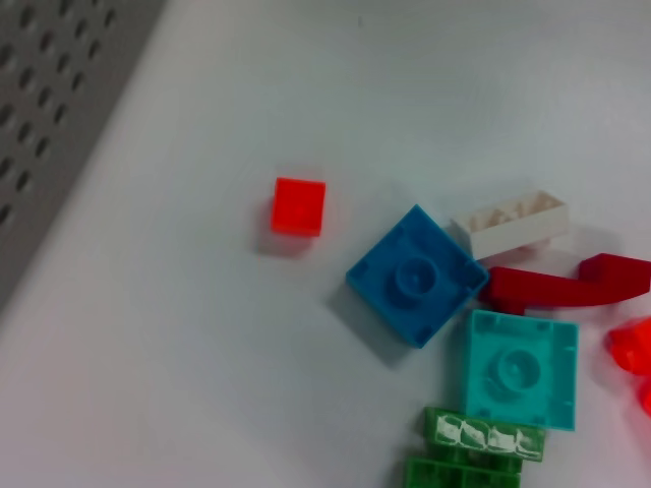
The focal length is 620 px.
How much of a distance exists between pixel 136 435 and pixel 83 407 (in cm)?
1.8

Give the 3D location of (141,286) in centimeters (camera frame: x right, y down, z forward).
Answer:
(-5.6, 1.2, 19.5)

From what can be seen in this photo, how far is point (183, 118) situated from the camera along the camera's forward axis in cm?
20.6

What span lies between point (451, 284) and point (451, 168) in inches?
1.61

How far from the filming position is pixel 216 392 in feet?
0.621

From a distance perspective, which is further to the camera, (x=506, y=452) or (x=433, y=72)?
(x=433, y=72)

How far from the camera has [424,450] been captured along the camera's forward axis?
18.8cm

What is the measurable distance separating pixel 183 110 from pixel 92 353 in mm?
83

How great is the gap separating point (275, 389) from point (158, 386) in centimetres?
3.5

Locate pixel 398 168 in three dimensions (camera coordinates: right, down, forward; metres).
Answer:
(0.026, -0.026, 0.204)

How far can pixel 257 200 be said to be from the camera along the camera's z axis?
0.659 ft

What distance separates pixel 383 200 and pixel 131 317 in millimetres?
88

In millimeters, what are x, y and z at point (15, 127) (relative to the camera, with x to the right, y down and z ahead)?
(-72, -29, 149)

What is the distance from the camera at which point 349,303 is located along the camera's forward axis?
19.5cm

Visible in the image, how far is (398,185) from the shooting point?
20.3 centimetres

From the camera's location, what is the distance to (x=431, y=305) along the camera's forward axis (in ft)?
0.614

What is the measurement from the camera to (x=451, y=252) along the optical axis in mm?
189

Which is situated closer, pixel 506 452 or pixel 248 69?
pixel 506 452

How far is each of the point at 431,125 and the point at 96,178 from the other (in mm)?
111

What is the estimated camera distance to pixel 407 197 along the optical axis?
0.665 feet
